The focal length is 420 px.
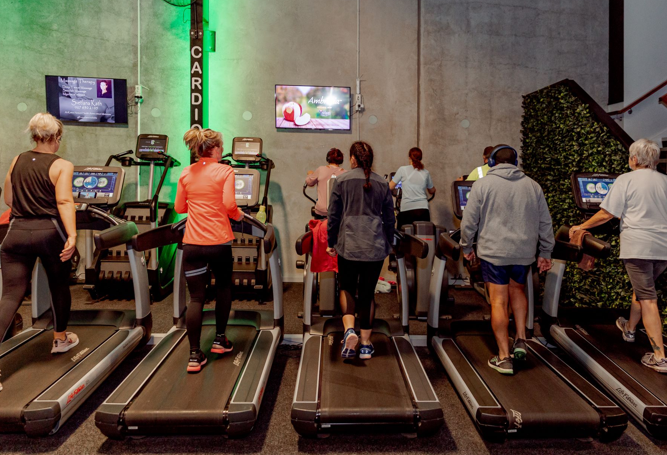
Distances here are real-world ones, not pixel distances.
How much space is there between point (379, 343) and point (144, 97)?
4856mm

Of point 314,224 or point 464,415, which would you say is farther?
point 314,224

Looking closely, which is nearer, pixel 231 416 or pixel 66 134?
pixel 231 416

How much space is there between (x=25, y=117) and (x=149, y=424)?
17.9ft

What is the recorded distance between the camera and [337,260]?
3374 millimetres

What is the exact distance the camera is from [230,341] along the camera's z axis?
3.16 metres

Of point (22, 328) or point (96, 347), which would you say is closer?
point (96, 347)

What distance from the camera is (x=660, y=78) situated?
5.85m

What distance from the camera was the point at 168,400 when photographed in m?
2.31

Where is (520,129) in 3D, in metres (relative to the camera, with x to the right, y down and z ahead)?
(2.73, -1.43, 6.11)

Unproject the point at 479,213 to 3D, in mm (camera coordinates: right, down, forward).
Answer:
(992, -94, 2837)

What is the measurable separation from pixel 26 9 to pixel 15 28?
30cm

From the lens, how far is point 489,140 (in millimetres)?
6120

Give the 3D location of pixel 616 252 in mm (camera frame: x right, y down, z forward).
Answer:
(2716, 241, 4021)

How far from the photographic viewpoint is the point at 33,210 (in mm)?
2497

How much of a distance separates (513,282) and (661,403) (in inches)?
39.5

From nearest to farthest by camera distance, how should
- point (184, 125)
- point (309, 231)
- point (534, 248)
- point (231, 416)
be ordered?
point (231, 416) < point (534, 248) < point (309, 231) < point (184, 125)

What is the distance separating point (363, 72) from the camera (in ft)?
19.8

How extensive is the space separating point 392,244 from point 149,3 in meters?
5.26

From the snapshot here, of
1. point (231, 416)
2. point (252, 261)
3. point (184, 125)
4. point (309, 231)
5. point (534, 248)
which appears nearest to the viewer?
point (231, 416)

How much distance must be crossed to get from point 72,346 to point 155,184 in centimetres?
331

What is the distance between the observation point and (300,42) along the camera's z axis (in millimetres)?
5986

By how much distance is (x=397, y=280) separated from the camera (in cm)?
361
